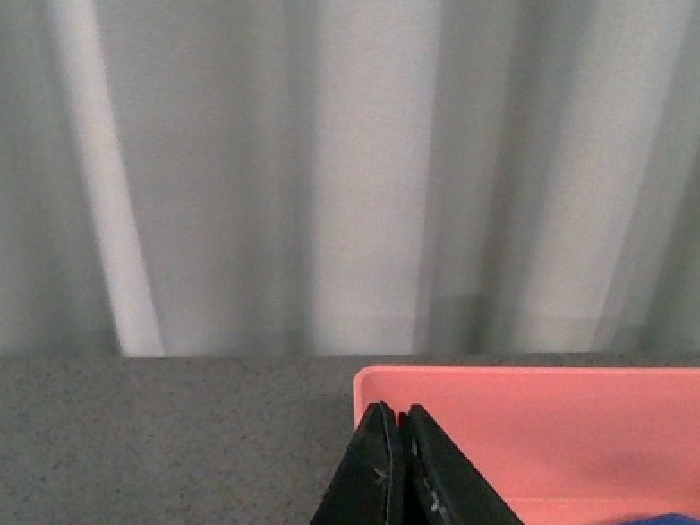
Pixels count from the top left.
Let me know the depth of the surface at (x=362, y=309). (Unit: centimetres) about 56.1 centimetres
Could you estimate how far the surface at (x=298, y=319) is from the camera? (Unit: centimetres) about 57.9 centimetres
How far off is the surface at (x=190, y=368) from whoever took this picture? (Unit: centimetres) about 55.6 centimetres
